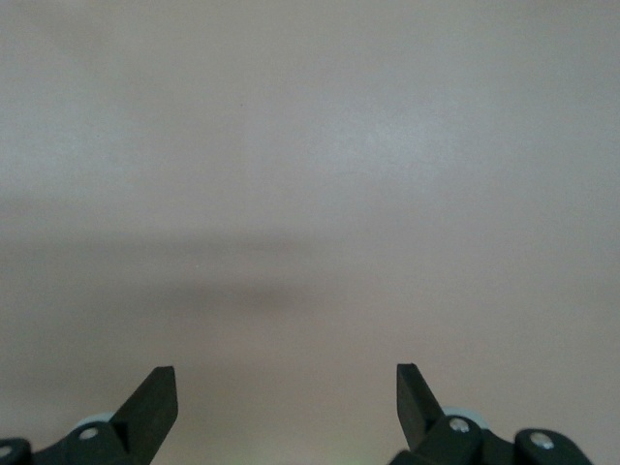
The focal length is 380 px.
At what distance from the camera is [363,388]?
0.658m

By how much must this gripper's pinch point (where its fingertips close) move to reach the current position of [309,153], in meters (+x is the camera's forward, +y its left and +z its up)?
(0.444, -0.006, 0.190)

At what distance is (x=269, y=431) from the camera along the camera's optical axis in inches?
26.56

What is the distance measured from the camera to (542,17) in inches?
22.22

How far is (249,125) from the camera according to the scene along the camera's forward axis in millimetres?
604

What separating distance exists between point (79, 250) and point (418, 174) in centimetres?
58.5

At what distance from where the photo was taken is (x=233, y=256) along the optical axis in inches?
25.06

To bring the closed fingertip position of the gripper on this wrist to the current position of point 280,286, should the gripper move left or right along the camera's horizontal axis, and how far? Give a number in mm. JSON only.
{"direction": "left", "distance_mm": 44}

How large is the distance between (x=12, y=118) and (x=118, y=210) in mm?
228

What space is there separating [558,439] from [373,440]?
660 millimetres

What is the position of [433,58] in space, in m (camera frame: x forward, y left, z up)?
(0.579, -0.188, 0.273)

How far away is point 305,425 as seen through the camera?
671 millimetres

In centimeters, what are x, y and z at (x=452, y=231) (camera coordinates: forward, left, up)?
(61.5, -23.1, 0.5)

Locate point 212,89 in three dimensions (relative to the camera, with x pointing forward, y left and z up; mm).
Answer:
(598, 160, 232)

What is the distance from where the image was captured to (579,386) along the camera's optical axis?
642 mm

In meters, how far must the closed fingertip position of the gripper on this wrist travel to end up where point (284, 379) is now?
0.537

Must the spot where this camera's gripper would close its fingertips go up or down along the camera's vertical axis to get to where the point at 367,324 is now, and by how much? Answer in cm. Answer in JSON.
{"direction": "down", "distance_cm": 9.5}

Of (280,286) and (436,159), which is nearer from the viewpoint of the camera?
(436,159)

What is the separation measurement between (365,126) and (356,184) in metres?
0.093

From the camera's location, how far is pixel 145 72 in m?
0.598

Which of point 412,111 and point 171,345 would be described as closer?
point 412,111

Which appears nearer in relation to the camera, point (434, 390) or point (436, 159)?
point (436, 159)

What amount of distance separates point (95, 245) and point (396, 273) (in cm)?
51.6

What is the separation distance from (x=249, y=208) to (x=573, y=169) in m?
0.526

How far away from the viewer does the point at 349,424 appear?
2.191 feet
